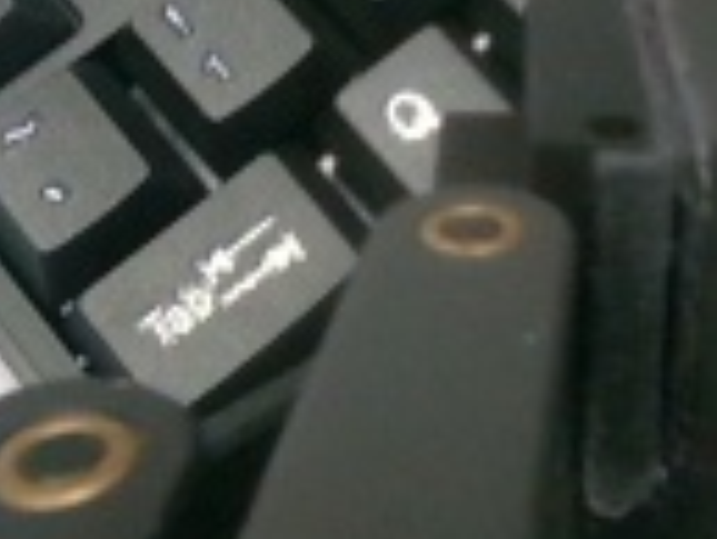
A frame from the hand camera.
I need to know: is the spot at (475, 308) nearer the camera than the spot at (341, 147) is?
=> yes
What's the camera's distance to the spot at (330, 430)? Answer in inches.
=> approximately 2.5 inches
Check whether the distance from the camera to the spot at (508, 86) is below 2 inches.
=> no
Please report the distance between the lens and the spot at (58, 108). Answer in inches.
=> approximately 4.5 inches
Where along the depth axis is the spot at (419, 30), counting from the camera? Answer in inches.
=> approximately 4.6 inches
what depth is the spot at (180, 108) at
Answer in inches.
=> approximately 4.5 inches
